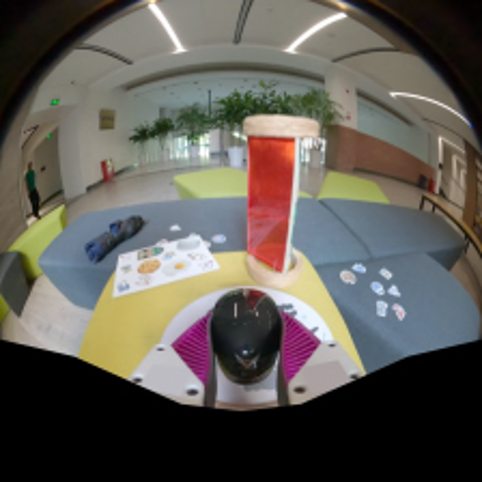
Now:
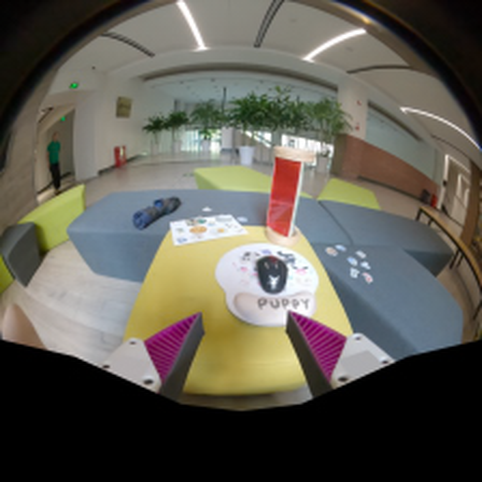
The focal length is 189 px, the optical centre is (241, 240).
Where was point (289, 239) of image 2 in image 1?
[285, 276]
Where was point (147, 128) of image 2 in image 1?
[133, 138]
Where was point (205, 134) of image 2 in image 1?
[192, 139]
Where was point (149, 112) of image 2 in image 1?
[134, 122]
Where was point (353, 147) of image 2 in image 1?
[346, 137]
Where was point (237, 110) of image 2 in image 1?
[222, 110]
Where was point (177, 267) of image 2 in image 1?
[112, 336]
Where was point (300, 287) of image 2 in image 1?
hidden
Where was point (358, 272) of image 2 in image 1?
[386, 305]
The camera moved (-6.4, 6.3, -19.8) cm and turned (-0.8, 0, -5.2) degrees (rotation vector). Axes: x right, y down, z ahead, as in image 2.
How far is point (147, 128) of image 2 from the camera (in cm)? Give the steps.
Same point in image 1: (133, 138)
Lens distortion: too large to triangulate
Depth by eye: about 499.6 cm
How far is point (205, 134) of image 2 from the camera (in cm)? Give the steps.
Same point in image 1: (192, 139)
Lens distortion: too large to triangulate
Depth by eye: about 529.5 cm
